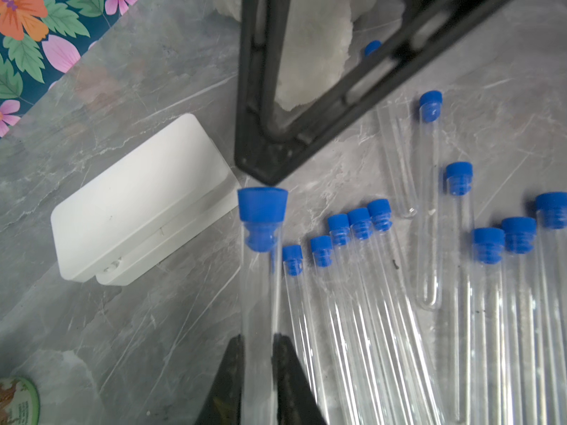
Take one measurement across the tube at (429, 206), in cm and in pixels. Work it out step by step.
Real size ≈ 16.1 cm
Edge pixels: (429, 91), (429, 309)
Size in pixels = 309 - 91 = 218 px
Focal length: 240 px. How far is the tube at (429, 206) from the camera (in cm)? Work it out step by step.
Distance = focal length × real size / size in pixels = 240 × 16.1 / 218 = 17.7 cm
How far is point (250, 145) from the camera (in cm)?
7.3
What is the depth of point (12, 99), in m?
0.344
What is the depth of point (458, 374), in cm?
14.6
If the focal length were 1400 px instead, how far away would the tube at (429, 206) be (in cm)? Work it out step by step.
Distance = focal length × real size / size in pixels = 1400 × 16.1 / 218 = 103.4 cm
